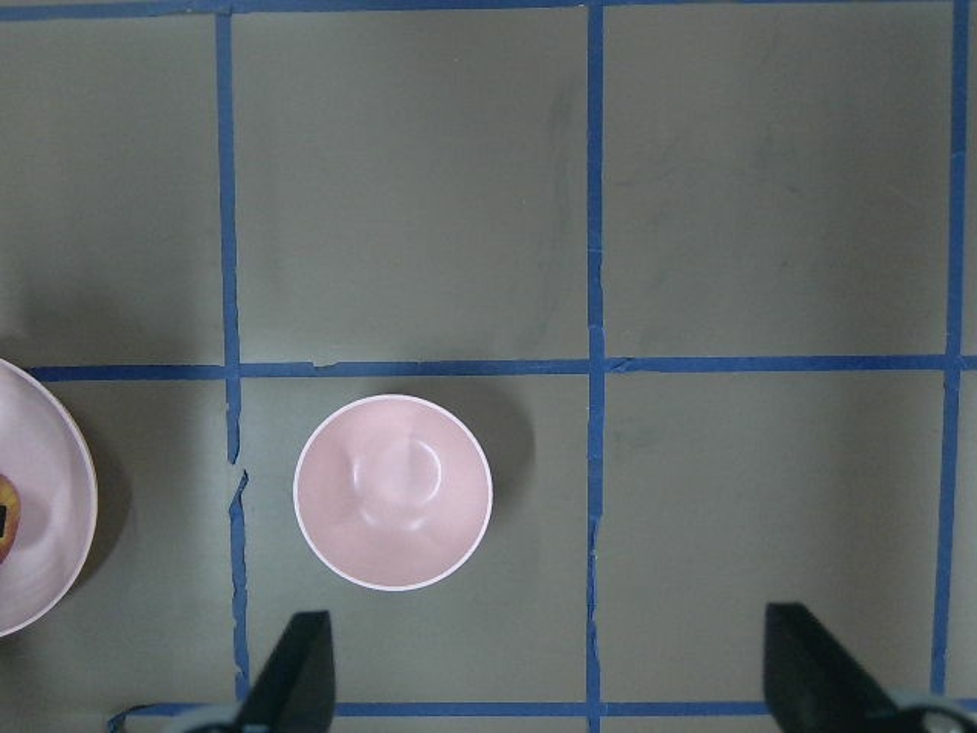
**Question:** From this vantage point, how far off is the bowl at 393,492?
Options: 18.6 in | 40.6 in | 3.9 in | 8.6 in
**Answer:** 18.6 in

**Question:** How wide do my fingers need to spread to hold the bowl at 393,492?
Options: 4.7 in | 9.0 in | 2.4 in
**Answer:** 4.7 in

